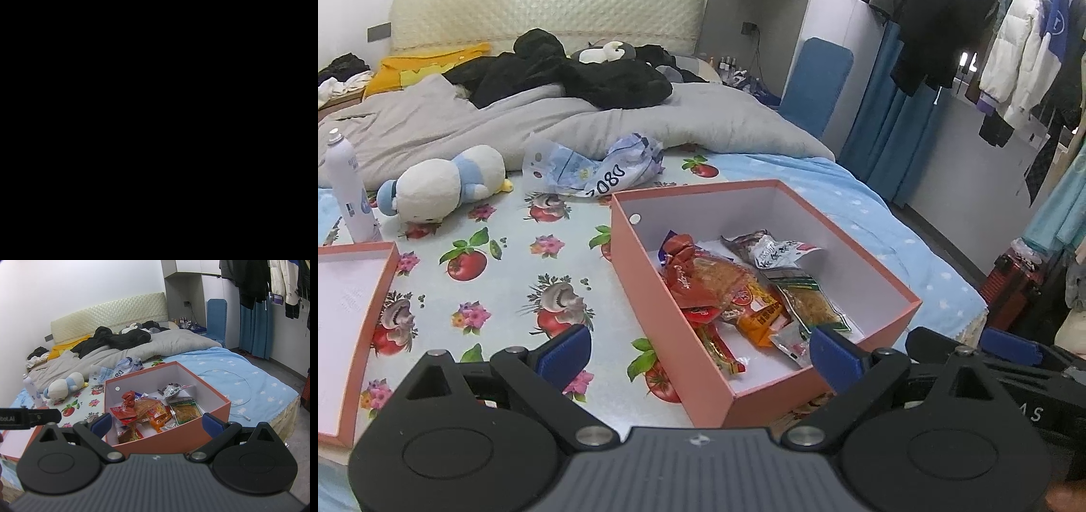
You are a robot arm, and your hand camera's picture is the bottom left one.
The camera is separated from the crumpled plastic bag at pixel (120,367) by 29.0 in.
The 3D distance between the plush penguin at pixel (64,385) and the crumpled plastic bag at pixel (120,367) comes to 12.6 in.
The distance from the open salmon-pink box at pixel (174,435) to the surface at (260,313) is 86.4 in.
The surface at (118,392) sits 22.6 in from the camera.
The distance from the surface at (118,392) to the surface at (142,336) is 24.7 in.
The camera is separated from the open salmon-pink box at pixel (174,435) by 11.1 in.
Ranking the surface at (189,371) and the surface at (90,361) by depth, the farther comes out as the surface at (90,361).
